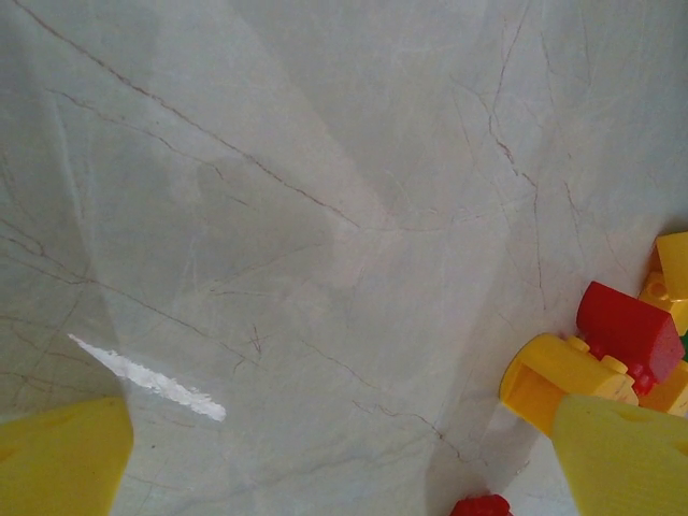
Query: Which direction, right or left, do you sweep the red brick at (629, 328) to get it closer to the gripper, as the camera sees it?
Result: Left
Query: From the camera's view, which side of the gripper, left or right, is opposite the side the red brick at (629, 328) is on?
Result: Left
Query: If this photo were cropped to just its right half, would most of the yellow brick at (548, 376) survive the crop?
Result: Yes
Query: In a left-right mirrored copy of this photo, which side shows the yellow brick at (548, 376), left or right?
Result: Left
